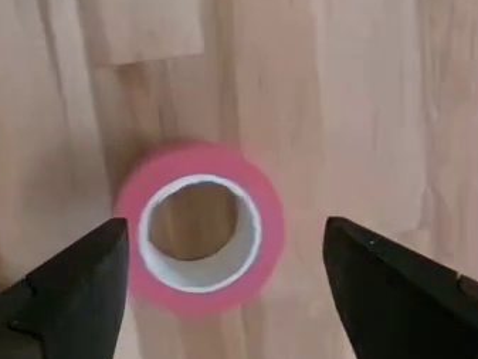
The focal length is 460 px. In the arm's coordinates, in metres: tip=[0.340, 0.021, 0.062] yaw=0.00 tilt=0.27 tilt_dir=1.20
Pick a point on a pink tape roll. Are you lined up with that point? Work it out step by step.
Pink tape roll: pixel (199, 229)
Where the gripper would land: (197, 181)
Gap right in the image ≈ 0.001 m
Gap up in the image ≈ -0.020 m
Image right, in the arm's axes = (cos(yaw), sin(yaw)) = (cos(0.00), sin(0.00)) = (1.000, 0.000)
Image up, in the arm's axes = (-sin(yaw), cos(yaw)) = (0.000, 1.000)
Move = gap right × image right + gap up × image up = 0.001 × (1.000, 0.000) + (-0.020) × (0.000, 1.000) = (0.001, -0.020) m
Target = tip + move = (0.340, 0.021) + (0.001, -0.020) = (0.341, 0.001) m
Length of the move = √(0.001² + (-0.020)²) = 0.02002 m
Lined up (within 0.02 m)? 0.02002 ≥ 0.02, so no
